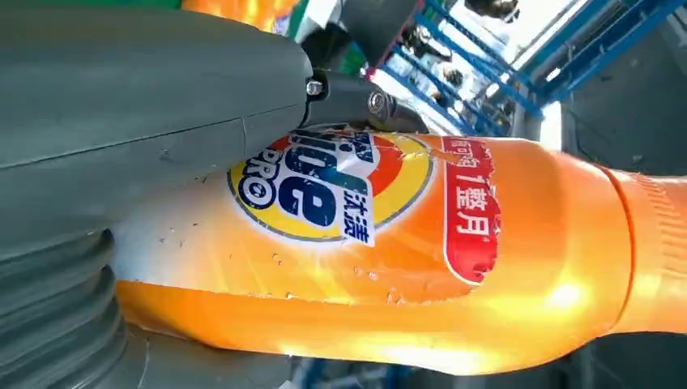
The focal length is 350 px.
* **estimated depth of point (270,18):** 21.0 in
